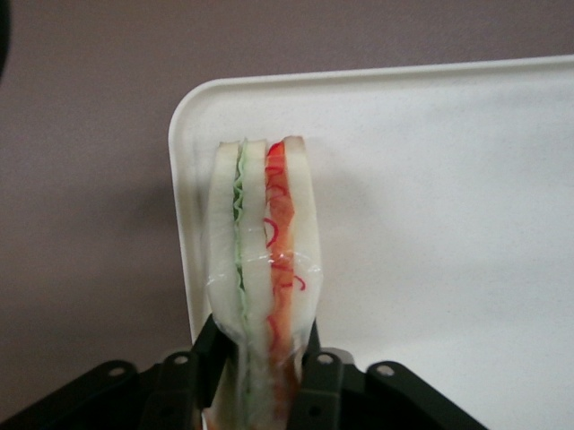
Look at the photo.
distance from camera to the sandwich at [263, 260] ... 13.6 centimetres.
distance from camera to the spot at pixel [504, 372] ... 22.2 centimetres.
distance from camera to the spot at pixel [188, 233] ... 21.6 centimetres.
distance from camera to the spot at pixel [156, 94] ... 20.6 centimetres.
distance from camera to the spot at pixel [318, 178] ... 20.7 centimetres.
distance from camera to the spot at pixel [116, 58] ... 20.4 centimetres.
